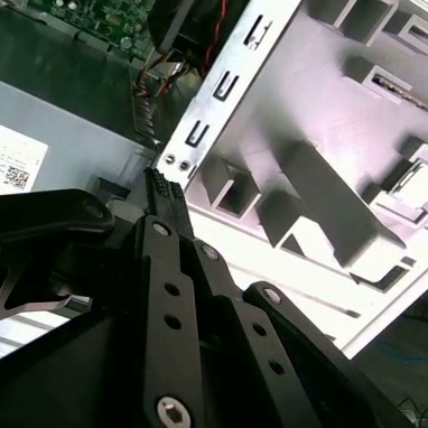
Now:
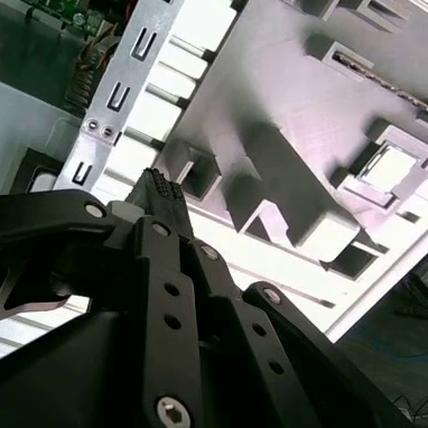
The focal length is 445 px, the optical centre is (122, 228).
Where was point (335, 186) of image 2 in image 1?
[368, 202]
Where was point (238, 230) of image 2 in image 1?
[273, 245]
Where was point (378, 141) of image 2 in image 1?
[411, 159]
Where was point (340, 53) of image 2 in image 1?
[379, 76]
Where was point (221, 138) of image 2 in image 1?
[256, 156]
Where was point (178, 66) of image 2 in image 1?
hidden
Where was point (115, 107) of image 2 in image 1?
[193, 143]
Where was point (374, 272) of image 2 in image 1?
[402, 284]
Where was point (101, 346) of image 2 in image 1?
on the gripper
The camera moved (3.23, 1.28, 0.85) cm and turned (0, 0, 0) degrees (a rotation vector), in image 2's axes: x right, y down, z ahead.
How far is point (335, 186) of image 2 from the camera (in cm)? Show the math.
Same point in image 1: (368, 202)
Lens distortion: small
With the camera's turn undone = (368, 202) rotated by (0, 0, 0) degrees = (368, 202)
Parallax in x = 368 - 335 = 33 px
Pixels from centre = 368 - 122 = 246 px
Depth = (focal length * move right - pixels from centre * move ahead) / parallax = (445 * 3.23 - 246 * 0.85) / 33 = (1437.35 - 209.1) / 33 = 1228.25 / 33 = 37.2 cm
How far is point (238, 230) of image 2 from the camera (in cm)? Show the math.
Same point in image 1: (273, 245)
Lens distortion: small
With the camera's turn undone = (273, 245) rotated by (0, 0, 0) degrees = (273, 245)
Parallax in x = 273 - 238 = 35 px
Pixels from centre = 273 - 122 = 151 px
Depth = (focal length * move right - pixels from centre * move ahead) / parallax = (445 * 3.23 - 151 * 0.85) / 35 = (1437.35 - 128.35) / 35 = 1309 / 35 = 37.4 cm
